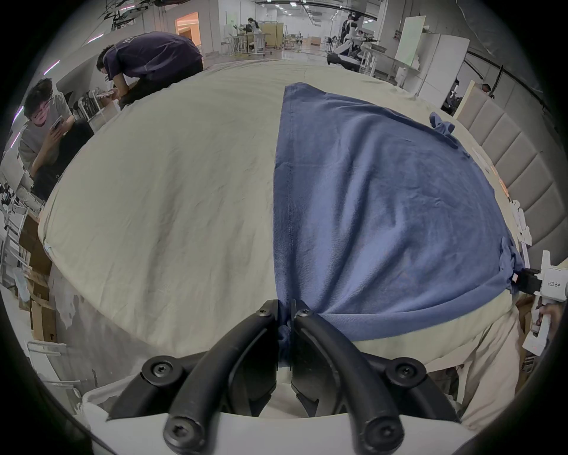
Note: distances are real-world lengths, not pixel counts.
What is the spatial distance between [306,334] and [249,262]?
0.08m

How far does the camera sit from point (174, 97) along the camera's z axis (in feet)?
1.11

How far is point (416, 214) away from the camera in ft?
0.55

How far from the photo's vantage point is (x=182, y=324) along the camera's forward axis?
0.11 meters

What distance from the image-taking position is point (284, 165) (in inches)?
7.52

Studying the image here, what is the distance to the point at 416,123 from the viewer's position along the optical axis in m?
0.30

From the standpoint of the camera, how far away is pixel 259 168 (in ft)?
0.61

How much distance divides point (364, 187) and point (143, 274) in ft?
0.84

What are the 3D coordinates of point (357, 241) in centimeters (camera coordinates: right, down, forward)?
(6.9, 1.2, 14.8)

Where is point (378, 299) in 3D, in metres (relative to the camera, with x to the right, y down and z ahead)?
(0.083, 0.063, 0.126)

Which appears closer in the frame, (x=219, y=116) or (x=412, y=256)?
(x=412, y=256)

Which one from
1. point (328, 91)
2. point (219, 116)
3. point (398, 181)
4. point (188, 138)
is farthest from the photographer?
point (328, 91)

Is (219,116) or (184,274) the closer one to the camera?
(184,274)

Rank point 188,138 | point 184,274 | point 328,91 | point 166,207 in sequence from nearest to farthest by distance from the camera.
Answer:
point 184,274 < point 166,207 < point 188,138 < point 328,91

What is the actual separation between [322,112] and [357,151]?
12.6 centimetres

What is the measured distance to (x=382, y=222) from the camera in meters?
0.15

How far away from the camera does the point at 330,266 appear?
0.13 metres

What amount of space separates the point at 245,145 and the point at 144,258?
18.4 centimetres

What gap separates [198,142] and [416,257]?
0.32m

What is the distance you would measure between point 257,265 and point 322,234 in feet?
0.21

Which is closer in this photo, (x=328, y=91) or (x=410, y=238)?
(x=410, y=238)

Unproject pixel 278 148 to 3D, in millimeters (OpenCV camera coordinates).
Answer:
(-8, -104, 204)

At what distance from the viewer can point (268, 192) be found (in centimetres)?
17.3
